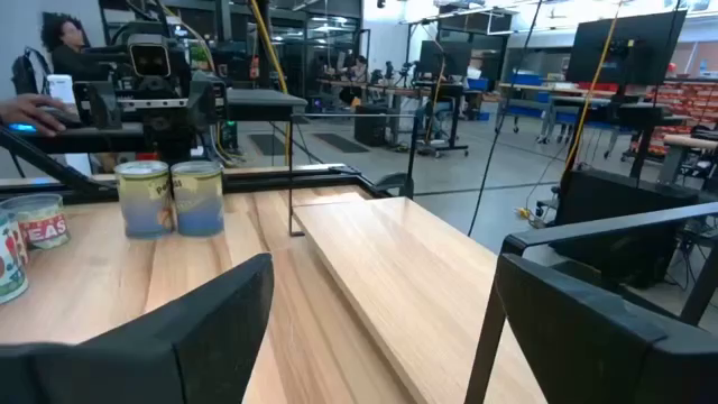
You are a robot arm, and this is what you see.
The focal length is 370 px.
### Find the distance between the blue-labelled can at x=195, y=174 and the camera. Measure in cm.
50.0cm.

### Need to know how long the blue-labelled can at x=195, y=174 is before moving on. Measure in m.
0.107m.

